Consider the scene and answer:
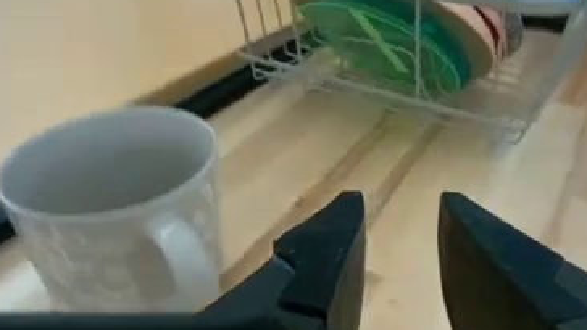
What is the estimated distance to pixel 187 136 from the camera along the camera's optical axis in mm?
301

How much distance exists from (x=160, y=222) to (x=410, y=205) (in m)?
0.187

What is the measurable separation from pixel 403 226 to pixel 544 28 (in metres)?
0.457

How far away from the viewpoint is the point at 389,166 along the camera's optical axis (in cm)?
40.8

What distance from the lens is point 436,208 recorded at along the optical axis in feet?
1.175

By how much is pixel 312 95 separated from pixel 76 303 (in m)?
0.322

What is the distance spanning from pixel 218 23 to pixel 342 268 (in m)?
0.708

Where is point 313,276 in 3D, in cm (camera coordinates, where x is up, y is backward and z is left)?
(-1.5, -7.0, -0.3)

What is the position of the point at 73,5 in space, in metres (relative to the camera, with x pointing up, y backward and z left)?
(0.259, -0.868, 0.353)

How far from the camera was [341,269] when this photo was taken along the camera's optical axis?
0.237 ft

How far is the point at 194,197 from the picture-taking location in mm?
258

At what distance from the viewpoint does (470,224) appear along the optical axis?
0.087 metres

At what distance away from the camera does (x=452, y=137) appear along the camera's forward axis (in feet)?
1.429

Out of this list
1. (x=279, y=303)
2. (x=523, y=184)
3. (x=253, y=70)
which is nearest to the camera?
(x=279, y=303)

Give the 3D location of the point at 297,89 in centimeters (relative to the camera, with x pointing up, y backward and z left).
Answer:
(7.9, -54.1, -0.5)

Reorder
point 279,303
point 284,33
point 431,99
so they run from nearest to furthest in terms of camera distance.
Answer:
point 279,303 → point 431,99 → point 284,33

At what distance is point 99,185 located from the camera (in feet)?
0.995

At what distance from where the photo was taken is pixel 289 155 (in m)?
0.434

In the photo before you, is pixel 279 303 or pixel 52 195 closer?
pixel 279 303

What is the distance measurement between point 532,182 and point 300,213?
6.83 inches

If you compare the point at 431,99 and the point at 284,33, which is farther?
the point at 284,33

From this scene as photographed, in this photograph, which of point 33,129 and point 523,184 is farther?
point 33,129

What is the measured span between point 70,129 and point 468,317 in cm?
27.2
